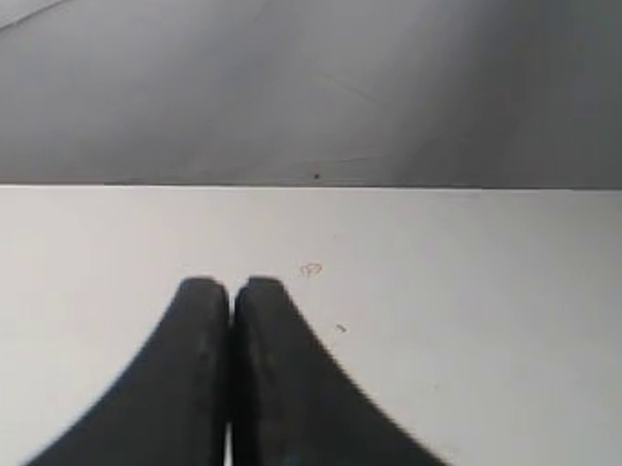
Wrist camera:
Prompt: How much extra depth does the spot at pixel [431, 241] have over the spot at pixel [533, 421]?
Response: 0.170 metres.

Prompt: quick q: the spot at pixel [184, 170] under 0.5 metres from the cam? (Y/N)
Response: N.

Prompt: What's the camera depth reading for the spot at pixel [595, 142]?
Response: 0.797 metres.

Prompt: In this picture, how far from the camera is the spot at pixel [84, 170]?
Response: 0.864 metres.

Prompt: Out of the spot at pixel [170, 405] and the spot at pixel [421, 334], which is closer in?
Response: The spot at pixel [170, 405].

